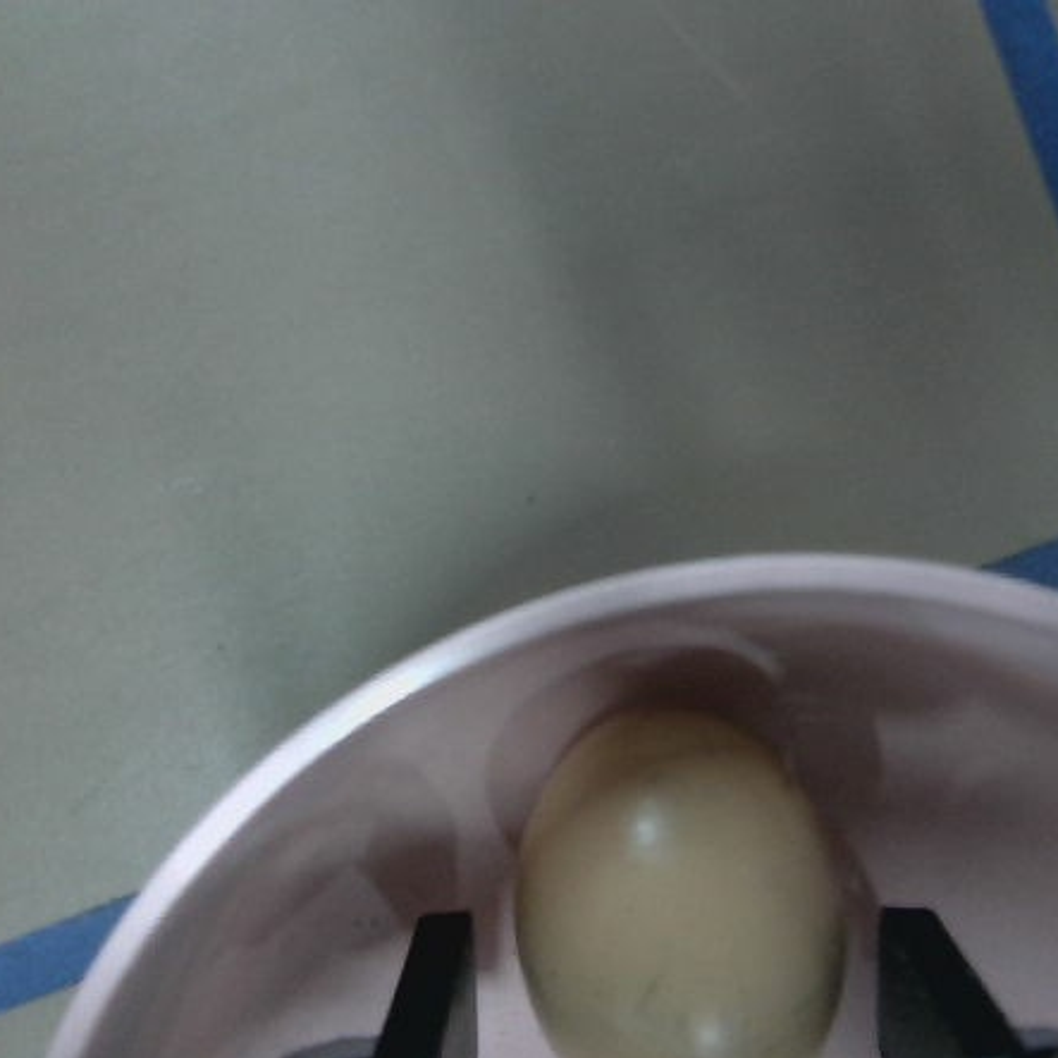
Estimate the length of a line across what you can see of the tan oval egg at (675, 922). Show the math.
Physical size ≈ 4.5 cm
Edges: (516, 876), (844, 972)
Size in pixels = √((844 − 516)² + (972 − 876)²) = 342 px
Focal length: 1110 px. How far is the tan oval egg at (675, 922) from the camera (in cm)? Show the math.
Distance = focal length × physical size / size in pixels = 1110 × 4.5 / 342 = 14.6 cm
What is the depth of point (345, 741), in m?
0.165
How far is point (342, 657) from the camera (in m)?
0.171
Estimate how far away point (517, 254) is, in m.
0.170
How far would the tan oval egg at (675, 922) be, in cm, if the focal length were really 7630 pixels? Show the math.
Distance = focal length × physical size / size in pixels = 7630 × 4.5 / 342 = 100.4 cm
